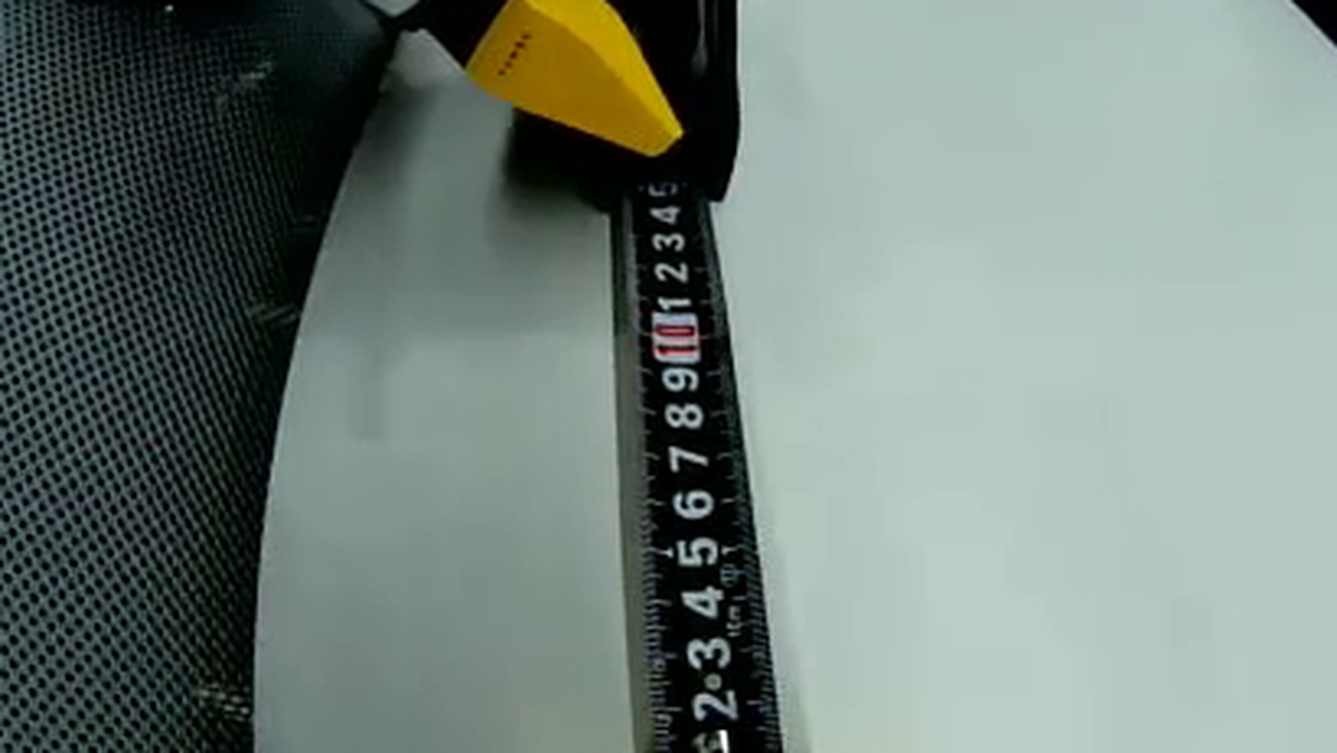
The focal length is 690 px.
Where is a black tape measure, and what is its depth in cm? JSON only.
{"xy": [715, 748], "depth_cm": 10.8}
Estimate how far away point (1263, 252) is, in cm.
18.2
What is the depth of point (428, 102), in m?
0.205
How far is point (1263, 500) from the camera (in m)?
0.145
